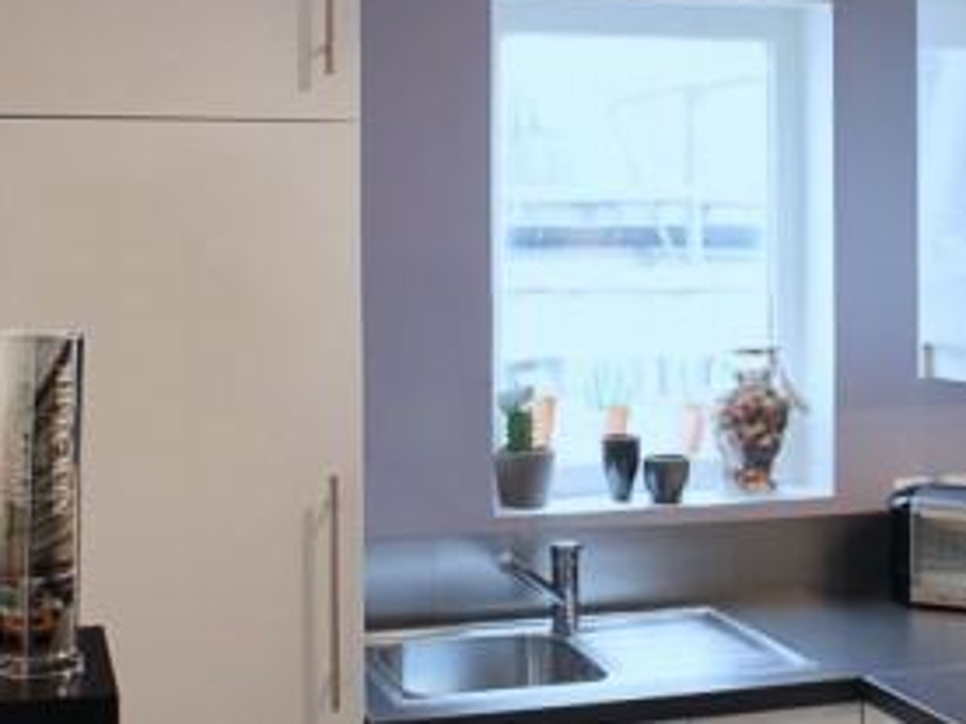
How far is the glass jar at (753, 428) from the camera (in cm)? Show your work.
Edges: (778, 352), (731, 481)
Actual size: about 27.4 cm
Apparent size = sqrt((778 - 731)^2 + (481 - 352)^2) = 137 px
Focal length: about 1730 px
Distance = focal length * actual size / apparent size = 1730 * 27.4 / 137 = 346.0 cm
